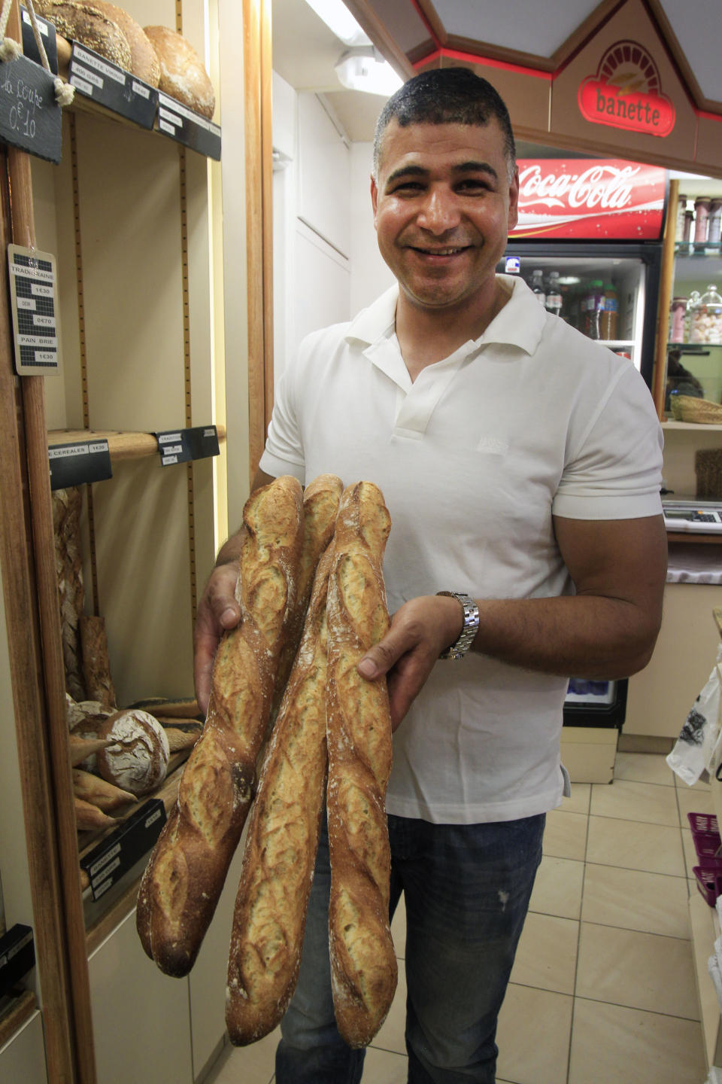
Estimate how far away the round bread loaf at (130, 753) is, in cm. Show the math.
Edge pixels: (136, 709), (136, 796)
Real span ~ 17.7 cm
Span in the image = 796 - 709 = 87 px
Focal length ~ 770 px
Distance from the camera = focal length * real span / span in the image = 770 * 17.7 / 87 = 156.7 cm
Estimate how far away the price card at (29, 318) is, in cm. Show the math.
Edge pixels: (30, 249), (38, 376)
Real span ~ 17.5 cm
Span in the image = sqrt((38 - 30)**2 + (376 - 249)**2) = 127 px
Distance from the camera = focal length * real span / span in the image = 770 * 17.5 / 127 = 106.1 cm
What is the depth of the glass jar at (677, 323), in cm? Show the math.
Edge pixels: (679, 297), (675, 343)
Real span ~ 21.9 cm
Span in the image = sqrt((679 - 675)**2 + (343 - 297)**2) = 46 px
Distance from the camera = focal length * real span / span in the image = 770 * 21.9 / 46 = 366.6 cm
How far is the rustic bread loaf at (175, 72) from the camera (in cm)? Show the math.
Edge pixels: (164, 26), (201, 116)
Real span ~ 20.0 cm
Span in the image = sqrt((201 - 164)**2 + (116 - 26)**2) = 97 px
Distance from the camera = focal length * real span / span in the image = 770 * 20.0 / 97 = 158.8 cm
